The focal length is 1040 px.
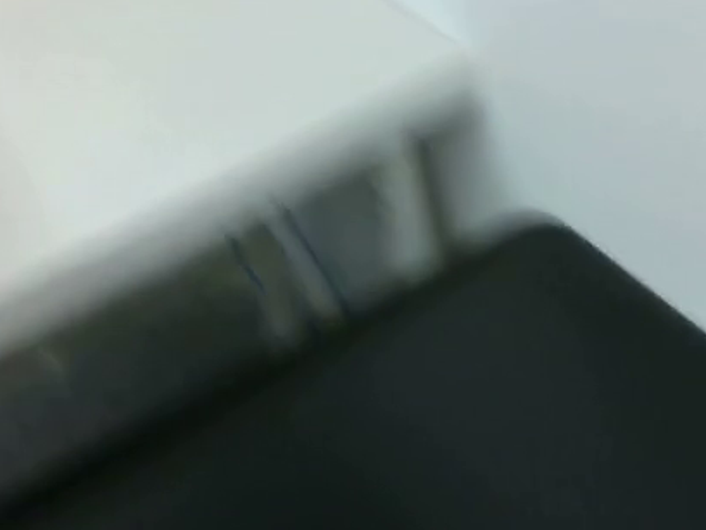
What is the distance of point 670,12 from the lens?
18.20 inches

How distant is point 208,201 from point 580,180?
24.3 centimetres

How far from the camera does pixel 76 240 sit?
0.676 m

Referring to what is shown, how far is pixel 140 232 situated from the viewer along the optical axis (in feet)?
2.237

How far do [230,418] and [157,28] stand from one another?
0.380 meters

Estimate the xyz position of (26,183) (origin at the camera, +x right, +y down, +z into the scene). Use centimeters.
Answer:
(-22.5, -5.6, 73.5)

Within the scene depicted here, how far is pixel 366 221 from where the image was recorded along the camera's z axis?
0.825 metres

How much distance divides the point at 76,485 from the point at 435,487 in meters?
0.214

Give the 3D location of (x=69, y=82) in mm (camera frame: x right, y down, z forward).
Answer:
(-220, -142, 826)

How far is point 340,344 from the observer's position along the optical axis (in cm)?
65.7

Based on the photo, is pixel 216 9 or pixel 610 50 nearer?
pixel 610 50

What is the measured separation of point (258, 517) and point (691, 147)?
0.299 m

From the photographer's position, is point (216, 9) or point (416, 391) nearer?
point (416, 391)

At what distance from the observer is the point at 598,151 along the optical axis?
586 mm

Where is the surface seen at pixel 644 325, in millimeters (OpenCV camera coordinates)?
(175, 36, 620)

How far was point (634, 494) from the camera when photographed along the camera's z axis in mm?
535

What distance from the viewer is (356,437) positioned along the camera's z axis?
599 millimetres

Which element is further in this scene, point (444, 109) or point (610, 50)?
point (444, 109)

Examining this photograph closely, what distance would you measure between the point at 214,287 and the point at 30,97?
212 millimetres

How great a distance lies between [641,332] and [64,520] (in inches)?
13.82

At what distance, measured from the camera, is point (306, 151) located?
0.709 meters
